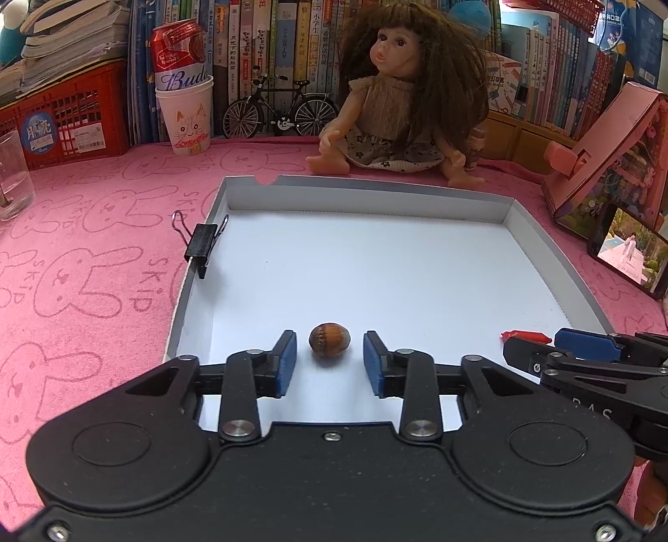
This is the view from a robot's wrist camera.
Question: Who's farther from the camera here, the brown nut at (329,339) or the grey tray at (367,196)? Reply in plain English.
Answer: It's the grey tray.

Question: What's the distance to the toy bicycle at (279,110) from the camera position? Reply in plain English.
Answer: Approximately 41.2cm.

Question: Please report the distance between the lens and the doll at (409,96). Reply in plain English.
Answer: Roughly 32.3cm from the viewpoint.

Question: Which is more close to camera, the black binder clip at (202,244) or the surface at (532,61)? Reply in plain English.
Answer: The nearer one is the black binder clip at (202,244).

